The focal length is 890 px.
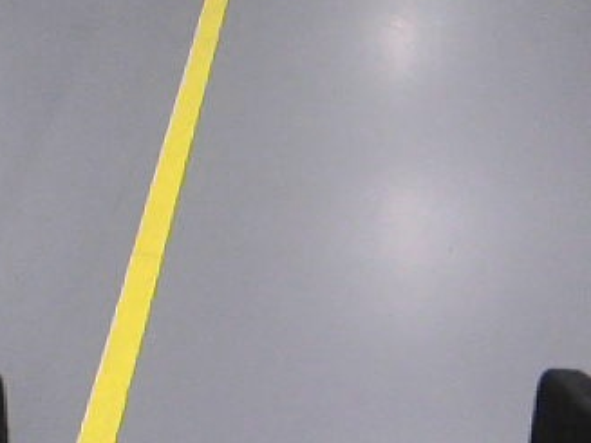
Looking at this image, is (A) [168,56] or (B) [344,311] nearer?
(B) [344,311]

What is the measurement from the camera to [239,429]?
110.4 cm

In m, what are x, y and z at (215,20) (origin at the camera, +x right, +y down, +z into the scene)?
(-0.163, -0.412, 1.828)

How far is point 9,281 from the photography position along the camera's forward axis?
125.4 cm

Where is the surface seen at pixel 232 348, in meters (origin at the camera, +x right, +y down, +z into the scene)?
(-0.101, 0.202, 1.422)

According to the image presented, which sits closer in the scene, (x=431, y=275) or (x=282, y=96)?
(x=431, y=275)

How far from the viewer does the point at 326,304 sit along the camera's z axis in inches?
59.22

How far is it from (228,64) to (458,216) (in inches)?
20.61

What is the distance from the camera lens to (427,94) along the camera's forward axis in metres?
1.95

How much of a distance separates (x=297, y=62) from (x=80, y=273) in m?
0.90

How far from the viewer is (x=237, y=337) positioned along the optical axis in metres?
1.44

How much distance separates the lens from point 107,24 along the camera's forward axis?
1802mm

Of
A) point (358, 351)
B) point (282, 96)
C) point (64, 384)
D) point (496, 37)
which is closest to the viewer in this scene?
point (64, 384)

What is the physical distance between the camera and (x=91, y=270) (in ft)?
4.19

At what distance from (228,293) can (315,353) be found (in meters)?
0.18

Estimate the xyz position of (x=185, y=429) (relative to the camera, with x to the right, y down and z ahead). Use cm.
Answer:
(-13.5, 25.6, 109.8)

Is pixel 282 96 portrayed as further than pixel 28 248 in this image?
Yes

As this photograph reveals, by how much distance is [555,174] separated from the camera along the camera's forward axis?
179.9cm

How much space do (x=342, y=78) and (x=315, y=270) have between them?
22.61 inches

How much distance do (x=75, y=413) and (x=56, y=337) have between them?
0.12 metres

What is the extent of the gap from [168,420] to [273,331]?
1.235 ft

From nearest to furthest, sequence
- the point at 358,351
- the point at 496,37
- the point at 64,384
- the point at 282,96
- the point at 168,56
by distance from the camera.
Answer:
1. the point at 64,384
2. the point at 358,351
3. the point at 168,56
4. the point at 282,96
5. the point at 496,37

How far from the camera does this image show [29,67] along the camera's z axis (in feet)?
6.22
